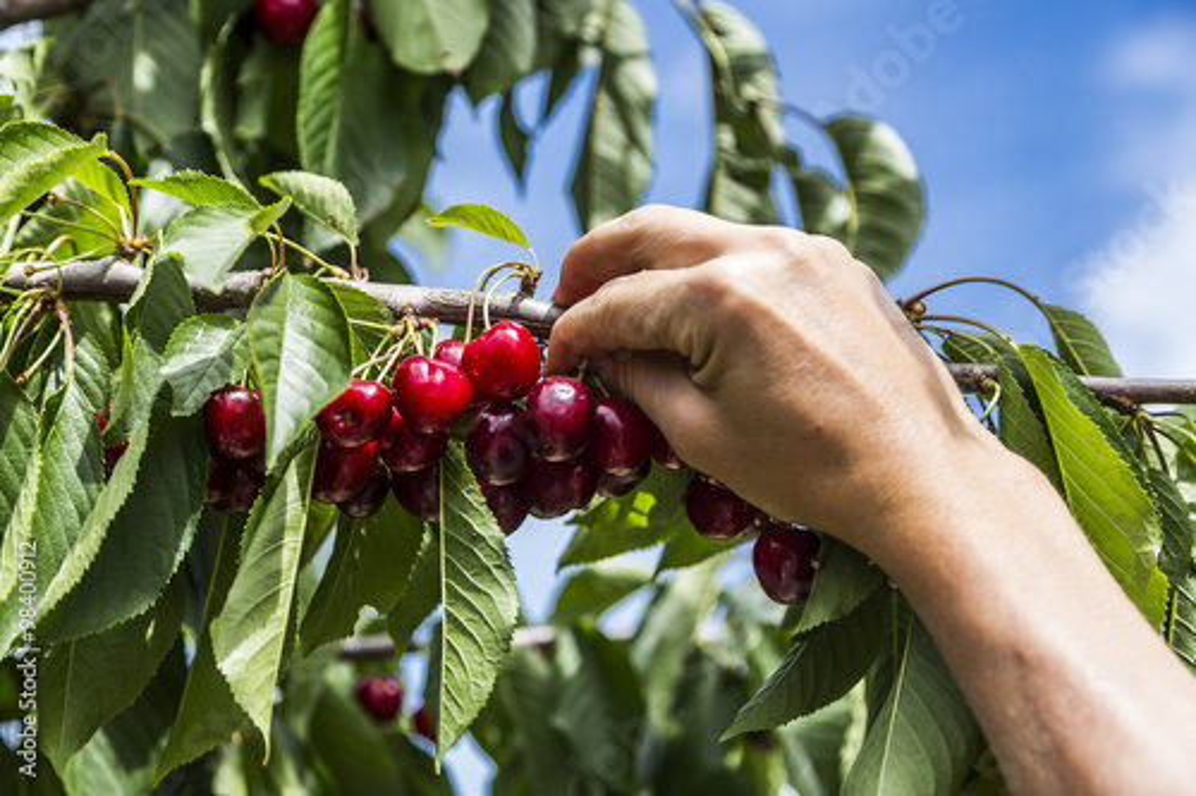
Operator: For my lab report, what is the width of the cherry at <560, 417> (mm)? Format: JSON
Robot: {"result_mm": 24}
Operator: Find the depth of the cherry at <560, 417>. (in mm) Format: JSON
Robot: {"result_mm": 553}
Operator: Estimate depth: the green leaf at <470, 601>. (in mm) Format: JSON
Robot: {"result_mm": 542}
